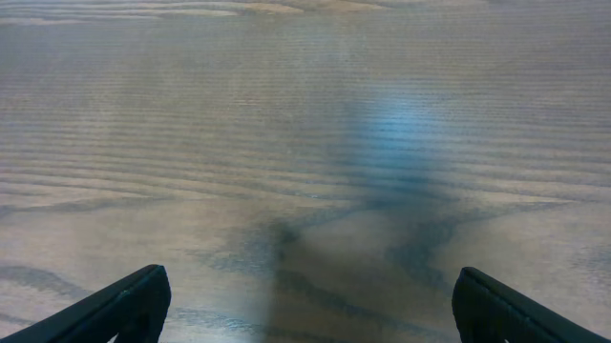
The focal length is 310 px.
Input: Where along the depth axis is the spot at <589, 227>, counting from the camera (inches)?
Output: 7.0 inches
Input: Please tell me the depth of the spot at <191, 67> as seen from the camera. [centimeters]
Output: 25.9 centimeters
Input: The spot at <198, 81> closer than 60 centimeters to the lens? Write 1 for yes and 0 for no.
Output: 1
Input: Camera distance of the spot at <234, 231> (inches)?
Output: 7.6 inches
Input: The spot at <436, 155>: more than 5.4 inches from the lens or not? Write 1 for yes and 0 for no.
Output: 1
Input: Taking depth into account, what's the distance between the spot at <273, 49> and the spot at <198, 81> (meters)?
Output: 0.068 meters
